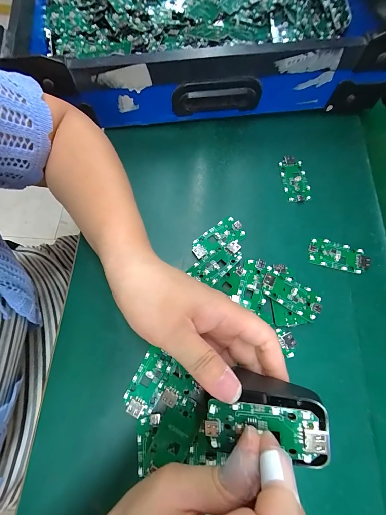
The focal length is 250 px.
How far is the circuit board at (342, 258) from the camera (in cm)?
27.5
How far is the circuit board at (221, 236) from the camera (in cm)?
27.7
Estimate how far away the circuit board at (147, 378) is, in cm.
22.5
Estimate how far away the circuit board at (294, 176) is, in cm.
30.8
